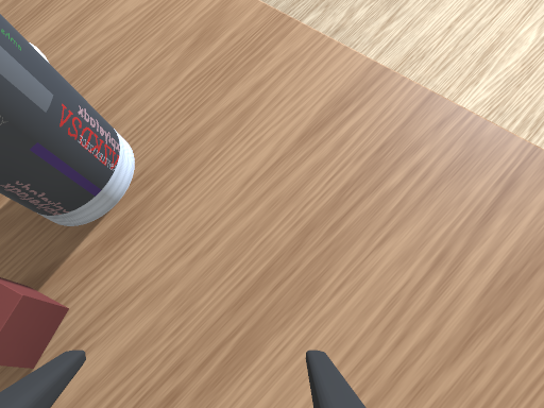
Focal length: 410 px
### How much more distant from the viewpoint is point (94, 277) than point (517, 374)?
Point (94, 277) sits 2.4 inches further back.

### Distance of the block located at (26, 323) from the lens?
That's 7.2 inches.

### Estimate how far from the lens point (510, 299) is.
Point (510, 299) sits about 6.3 inches away.

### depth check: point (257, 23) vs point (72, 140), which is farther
point (257, 23)

